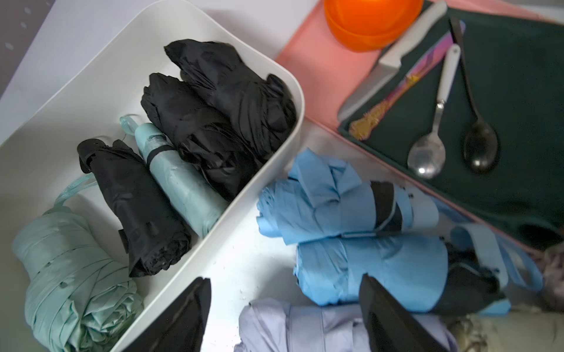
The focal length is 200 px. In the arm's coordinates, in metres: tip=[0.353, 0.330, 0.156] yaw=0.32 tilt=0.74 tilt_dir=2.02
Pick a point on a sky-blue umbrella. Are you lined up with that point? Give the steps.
Sky-blue umbrella: pixel (335, 207)
Where the gripper would land if it went straight down: (295, 259)
Error right in the picture ≈ 0.038 m
Error up in the picture ≈ 0.045 m
Picture right, in the arm's axes = (cos(yaw), sin(yaw)) = (cos(0.32), sin(0.32)) = (0.949, 0.315)
Picture up, in the arm's axes = (-sin(yaw), cos(yaw)) = (-0.315, 0.949)
Move = error right · picture right + error up · picture up = 0.038 · (0.949, 0.315) + 0.045 · (-0.315, 0.949) = (0.022, 0.055) m
New position = tip + move = (0.353, 0.330) + (0.022, 0.055) = (0.375, 0.385) m
Distance to move = √(0.022² + 0.055²) = 0.059 m
Lined up (within 0.02 m)? 0.059 ≥ 0.02, so no
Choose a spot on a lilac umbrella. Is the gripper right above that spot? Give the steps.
Lilac umbrella: pixel (305, 328)
Where the gripper would land if it went straight down: (295, 259)
Error right in the picture ≈ 0.008 m
Error up in the picture ≈ -0.051 m
Picture right, in the arm's axes = (cos(yaw), sin(yaw)) = (cos(0.32), sin(0.32)) = (0.949, 0.315)
Picture up, in the arm's axes = (-sin(yaw), cos(yaw)) = (-0.315, 0.949)
Move = error right · picture right + error up · picture up = 0.008 · (0.949, 0.315) + (-0.051) · (-0.315, 0.949) = (0.024, -0.046) m
New position = tip + move = (0.353, 0.330) + (0.024, -0.046) = (0.377, 0.284) m
Distance to move = √(0.024² + (-0.046)²) = 0.052 m
Lined up (within 0.02 m)? 0.052 ≥ 0.02, so no
